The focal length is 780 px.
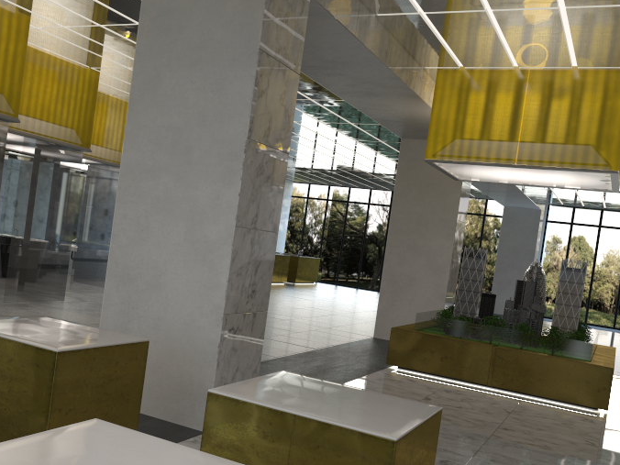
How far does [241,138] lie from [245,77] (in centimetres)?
70

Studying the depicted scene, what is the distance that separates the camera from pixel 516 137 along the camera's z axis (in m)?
15.9

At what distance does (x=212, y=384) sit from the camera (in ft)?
29.4

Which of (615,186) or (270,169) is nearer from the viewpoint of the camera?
(270,169)

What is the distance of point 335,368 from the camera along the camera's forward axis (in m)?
15.7

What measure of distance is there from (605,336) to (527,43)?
27.0 metres

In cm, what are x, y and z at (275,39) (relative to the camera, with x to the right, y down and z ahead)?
(-39, -223, 941)

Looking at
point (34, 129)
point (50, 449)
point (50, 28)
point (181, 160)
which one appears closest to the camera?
point (50, 449)

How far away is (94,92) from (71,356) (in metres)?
14.1

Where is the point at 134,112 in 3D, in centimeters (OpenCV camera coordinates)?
(-208, -148, 946)

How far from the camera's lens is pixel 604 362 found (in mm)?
16441

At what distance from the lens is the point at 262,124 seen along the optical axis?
368 inches

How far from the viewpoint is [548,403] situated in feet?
52.4

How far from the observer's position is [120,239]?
371 inches

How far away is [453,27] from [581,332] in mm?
7823

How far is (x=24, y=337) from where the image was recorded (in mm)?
6318

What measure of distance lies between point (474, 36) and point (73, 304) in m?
10.7

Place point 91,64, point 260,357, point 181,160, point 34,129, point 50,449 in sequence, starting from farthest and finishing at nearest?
point 91,64 > point 34,129 > point 260,357 > point 181,160 > point 50,449

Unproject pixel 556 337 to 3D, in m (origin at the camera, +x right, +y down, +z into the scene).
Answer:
(4.23, 1.92, 16.26)

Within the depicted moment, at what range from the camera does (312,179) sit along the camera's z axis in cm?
4662

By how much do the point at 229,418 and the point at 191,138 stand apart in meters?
4.43

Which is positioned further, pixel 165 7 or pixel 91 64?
pixel 91 64

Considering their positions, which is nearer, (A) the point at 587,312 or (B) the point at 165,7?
(B) the point at 165,7
